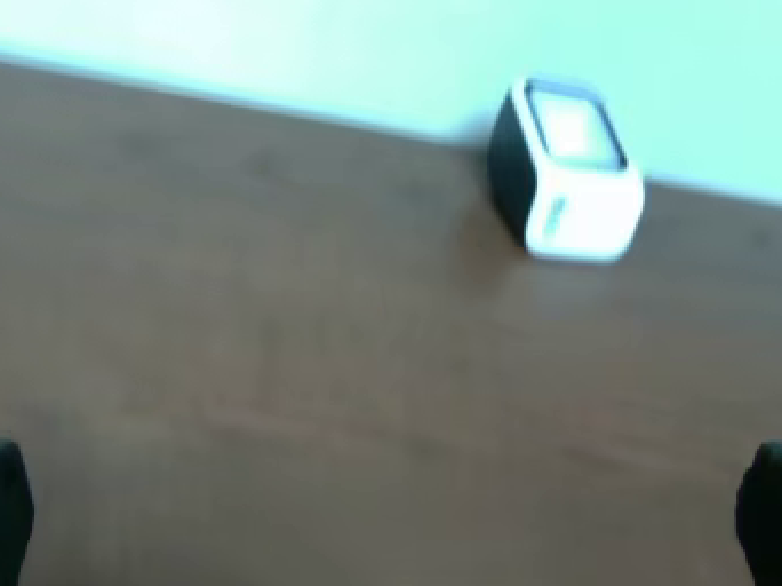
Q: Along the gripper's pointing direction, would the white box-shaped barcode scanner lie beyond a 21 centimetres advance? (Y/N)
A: Y
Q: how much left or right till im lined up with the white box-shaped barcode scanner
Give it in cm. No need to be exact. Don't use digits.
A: right twelve centimetres
